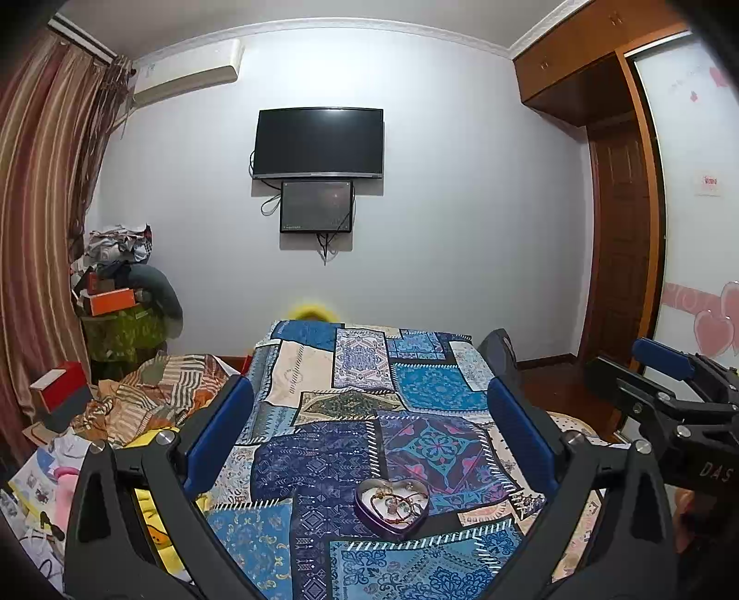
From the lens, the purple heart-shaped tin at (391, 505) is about 0.30 m away.
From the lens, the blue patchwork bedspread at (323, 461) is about 0.39 m away.
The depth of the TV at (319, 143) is 1.40 m.
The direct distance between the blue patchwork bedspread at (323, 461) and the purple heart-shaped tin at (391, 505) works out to 0.14 m.
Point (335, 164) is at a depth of 1.44 m.
